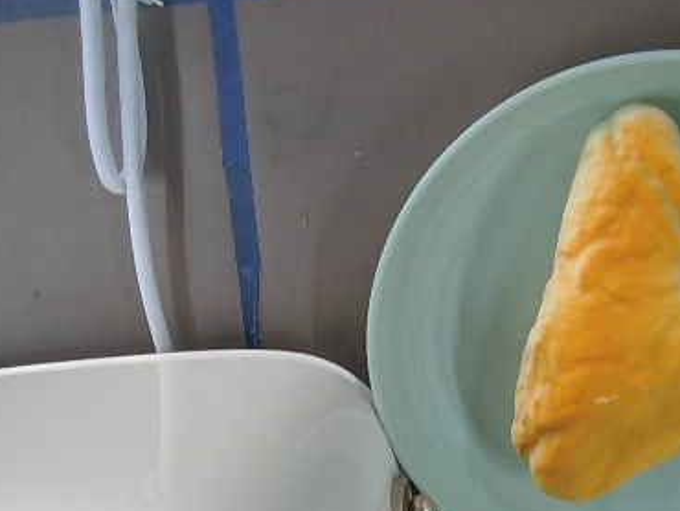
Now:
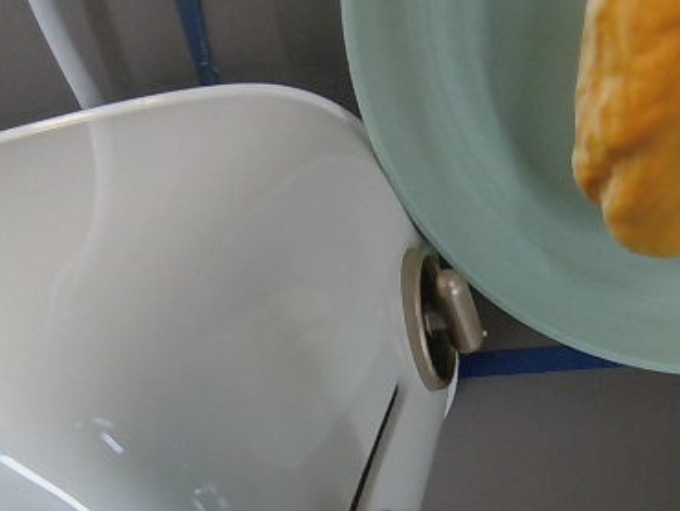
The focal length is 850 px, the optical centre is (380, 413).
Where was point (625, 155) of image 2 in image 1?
[549, 432]
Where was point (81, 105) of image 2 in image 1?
[156, 350]
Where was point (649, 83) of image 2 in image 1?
[567, 391]
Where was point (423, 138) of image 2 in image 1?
[408, 402]
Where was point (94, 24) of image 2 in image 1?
[176, 294]
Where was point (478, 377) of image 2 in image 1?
out of view
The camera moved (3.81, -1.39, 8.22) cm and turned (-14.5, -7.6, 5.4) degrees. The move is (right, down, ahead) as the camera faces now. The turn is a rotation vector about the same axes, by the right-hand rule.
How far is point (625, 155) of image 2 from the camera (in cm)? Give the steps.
Match in image 1: (549, 432)
Lens distortion: small
Corrected for the turn = (549, 432) rotated by (14.5, 7.6, -5.4) degrees = (668, 187)
Parallax in x = 668 - 625 = 43 px
Pixels from centre = 668 - 380 = 288 px
Depth = (focal length × move right - pixels from centre × move ahead) / parallax = (850 × 3.81 - 288 × 8.22) / 43 = (3238.5 - 2367.36) / 43 = 871.14 / 43 = 20.3 cm
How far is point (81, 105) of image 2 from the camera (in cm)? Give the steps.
Match in image 1: (156, 350)
Lens distortion: small
Corrected for the turn = (156, 350) rotated by (14.5, 7.6, -5.4) degrees = (250, 147)
Parallax in x = 250 - 81 = 169 px
Pixels from centre = 250 - 380 = -130 px
Depth = (focal length × move right - pixels from centre × move ahead) / parallax = (850 × 3.81 - (-130) × 8.22) / 169 = (3238.5 - (-1068.6)) / 169 = 4307.1 / 169 = 25.5 cm
